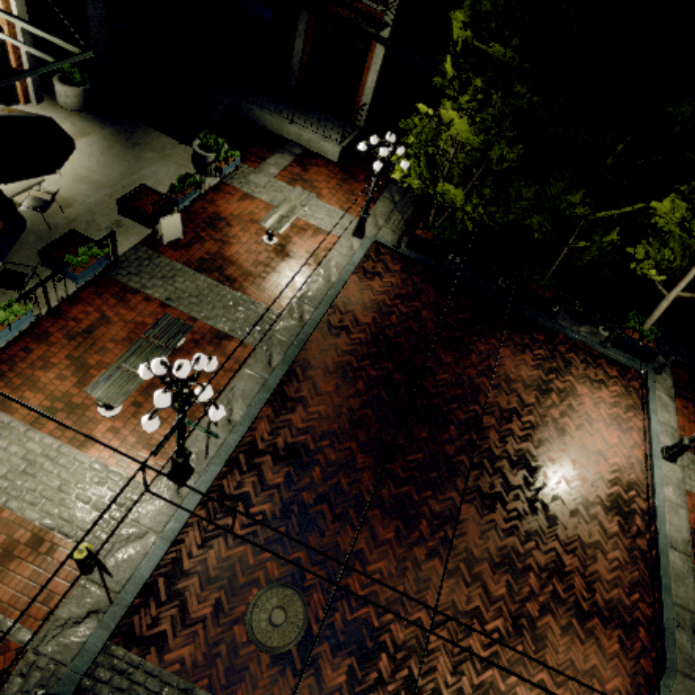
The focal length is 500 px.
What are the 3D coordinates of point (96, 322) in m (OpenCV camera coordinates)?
(-5.51, -0.67, 11.91)

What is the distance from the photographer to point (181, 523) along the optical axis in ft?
32.3

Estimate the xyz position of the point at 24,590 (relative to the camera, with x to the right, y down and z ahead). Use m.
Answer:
(-4.90, 3.65, 8.89)

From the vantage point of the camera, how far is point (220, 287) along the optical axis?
13243 millimetres

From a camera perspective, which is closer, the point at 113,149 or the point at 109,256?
the point at 109,256

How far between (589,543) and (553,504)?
1.08 meters

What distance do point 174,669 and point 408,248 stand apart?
38.3 feet

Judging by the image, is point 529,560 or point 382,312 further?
point 382,312

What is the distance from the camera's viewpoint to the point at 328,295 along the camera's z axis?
13.9 meters

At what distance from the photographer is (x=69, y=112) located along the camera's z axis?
1606 cm

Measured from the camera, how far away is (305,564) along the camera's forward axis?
10.0 m

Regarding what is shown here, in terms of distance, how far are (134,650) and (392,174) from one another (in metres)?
11.7

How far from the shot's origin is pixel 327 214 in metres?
16.0

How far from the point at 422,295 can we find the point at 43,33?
39.3ft

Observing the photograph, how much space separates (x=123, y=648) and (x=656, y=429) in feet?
43.7

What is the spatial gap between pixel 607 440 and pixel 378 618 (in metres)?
7.76

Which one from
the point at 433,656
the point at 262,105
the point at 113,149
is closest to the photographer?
the point at 433,656

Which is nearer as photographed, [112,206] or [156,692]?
[156,692]

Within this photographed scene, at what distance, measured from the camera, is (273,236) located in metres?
14.6

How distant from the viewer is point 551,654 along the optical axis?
9957 millimetres

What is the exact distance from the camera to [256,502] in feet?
34.4

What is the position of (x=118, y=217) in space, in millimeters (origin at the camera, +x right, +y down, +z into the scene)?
(-6054, -3592, 13894)

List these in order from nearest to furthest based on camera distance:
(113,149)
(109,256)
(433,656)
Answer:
(433,656) < (109,256) < (113,149)
